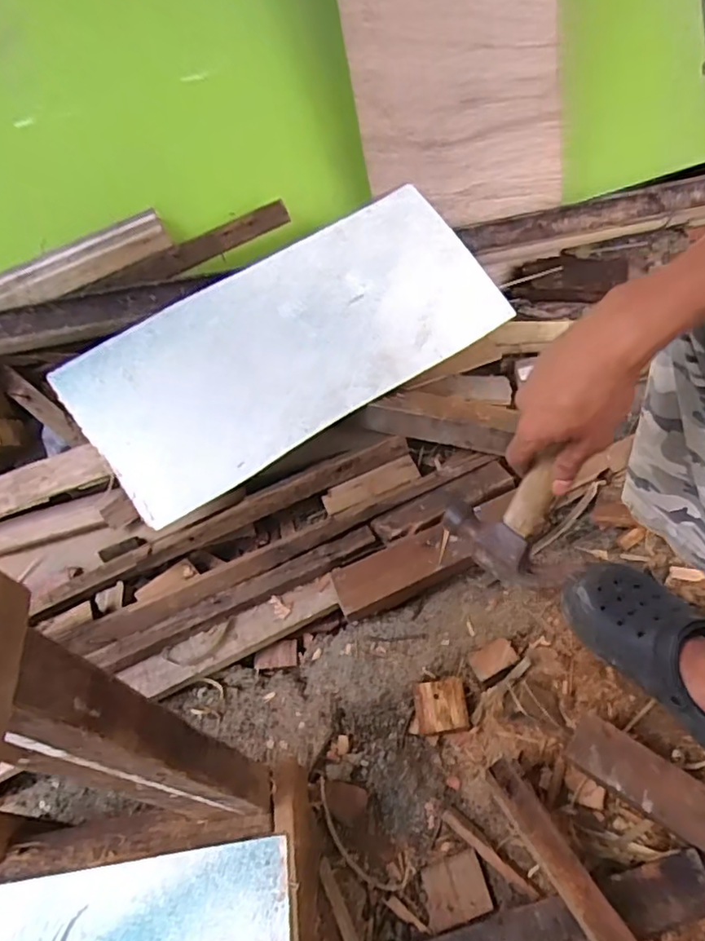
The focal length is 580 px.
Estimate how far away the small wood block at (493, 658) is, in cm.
72.7
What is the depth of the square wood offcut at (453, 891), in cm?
62.8
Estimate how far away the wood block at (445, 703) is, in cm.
70.7
